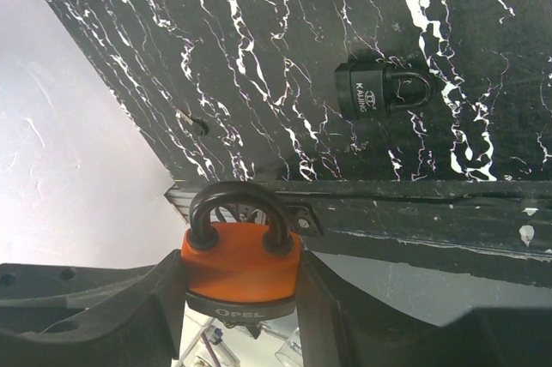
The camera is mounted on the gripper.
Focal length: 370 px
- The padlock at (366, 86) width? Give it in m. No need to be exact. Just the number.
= 0.05
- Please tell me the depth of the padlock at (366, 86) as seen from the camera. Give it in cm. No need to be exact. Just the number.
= 35
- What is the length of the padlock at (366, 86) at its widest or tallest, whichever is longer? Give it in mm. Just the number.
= 85
